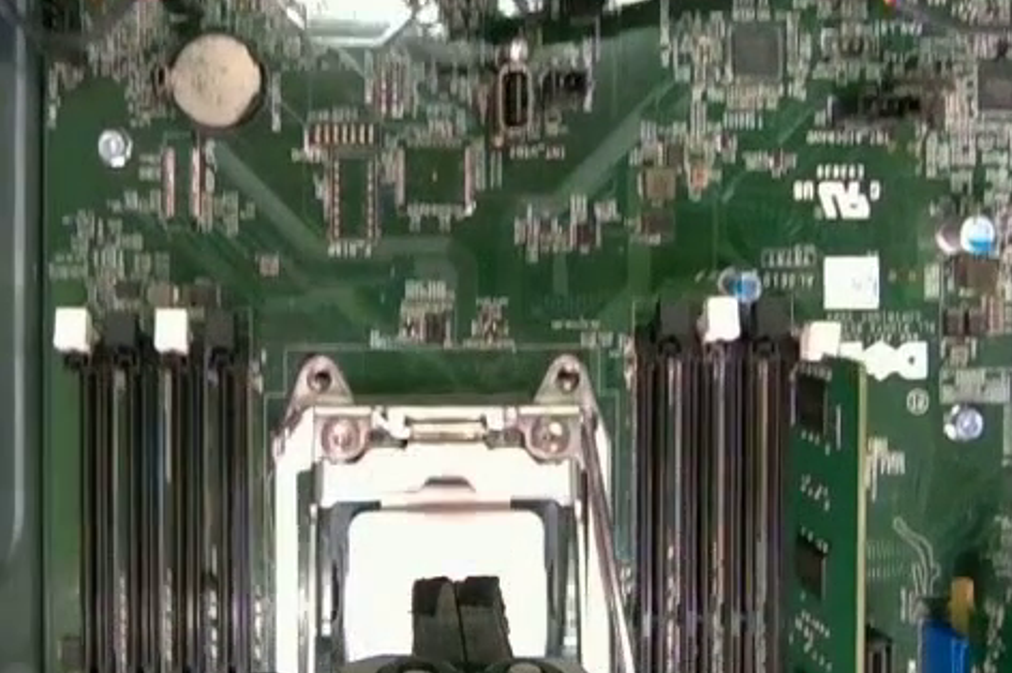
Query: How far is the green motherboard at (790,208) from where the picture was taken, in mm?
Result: Maybe 198 mm.
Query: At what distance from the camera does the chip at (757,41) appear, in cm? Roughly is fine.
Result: It's about 20 cm away.
